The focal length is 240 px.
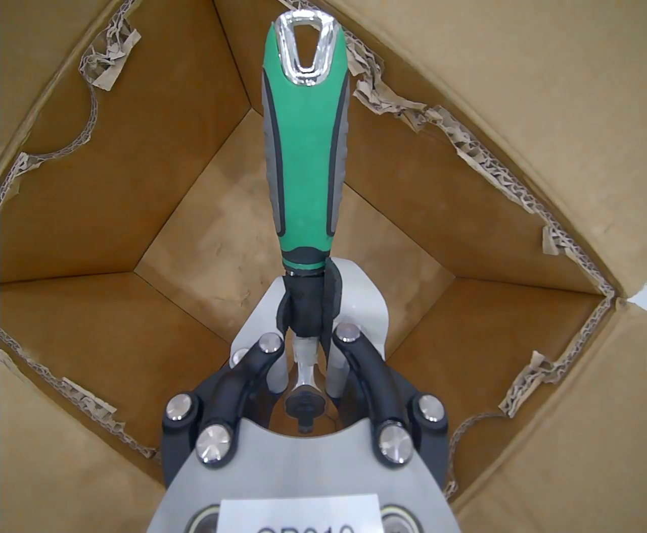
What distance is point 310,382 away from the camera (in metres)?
0.117

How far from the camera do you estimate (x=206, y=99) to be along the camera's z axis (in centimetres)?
18.9

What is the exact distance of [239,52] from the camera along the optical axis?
0.170 m

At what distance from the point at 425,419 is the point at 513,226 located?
126 millimetres

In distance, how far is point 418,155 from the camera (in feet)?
0.462

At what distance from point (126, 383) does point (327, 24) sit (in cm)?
20.8

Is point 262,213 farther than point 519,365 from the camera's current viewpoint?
Yes

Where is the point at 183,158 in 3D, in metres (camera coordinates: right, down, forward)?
(-0.117, -0.097, 0.215)

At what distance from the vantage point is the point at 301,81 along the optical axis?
0.216 ft

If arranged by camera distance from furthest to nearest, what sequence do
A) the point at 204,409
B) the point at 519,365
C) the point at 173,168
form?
the point at 173,168
the point at 519,365
the point at 204,409

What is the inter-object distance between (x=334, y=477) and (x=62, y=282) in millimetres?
236

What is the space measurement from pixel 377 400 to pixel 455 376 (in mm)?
158

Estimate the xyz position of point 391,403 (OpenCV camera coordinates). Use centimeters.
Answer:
(2.0, 3.6, 6.4)

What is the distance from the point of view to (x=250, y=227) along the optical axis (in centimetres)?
26.4

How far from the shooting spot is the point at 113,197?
17.6 cm

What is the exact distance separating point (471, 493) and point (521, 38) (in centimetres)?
23.4

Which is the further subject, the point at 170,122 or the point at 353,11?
the point at 170,122

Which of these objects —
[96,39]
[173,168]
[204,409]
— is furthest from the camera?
[173,168]

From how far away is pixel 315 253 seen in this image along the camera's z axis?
9.6 centimetres

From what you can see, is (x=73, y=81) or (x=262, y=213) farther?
(x=262, y=213)

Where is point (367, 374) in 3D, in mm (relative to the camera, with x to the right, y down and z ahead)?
(16, 32, 71)

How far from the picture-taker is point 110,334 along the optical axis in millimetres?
175

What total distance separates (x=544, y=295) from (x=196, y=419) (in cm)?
21.7
